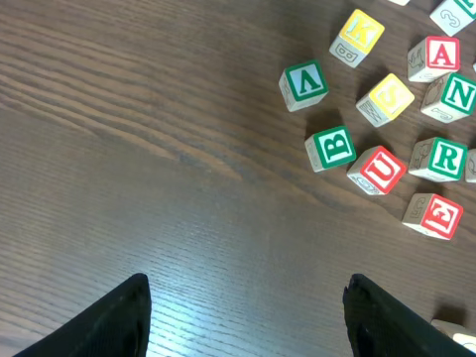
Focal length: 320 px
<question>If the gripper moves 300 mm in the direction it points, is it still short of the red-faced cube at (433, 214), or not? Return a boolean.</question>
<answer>false</answer>
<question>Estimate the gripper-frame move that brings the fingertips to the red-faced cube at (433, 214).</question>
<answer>You'd move 156 mm right, 70 mm down and 154 mm forward.</answer>
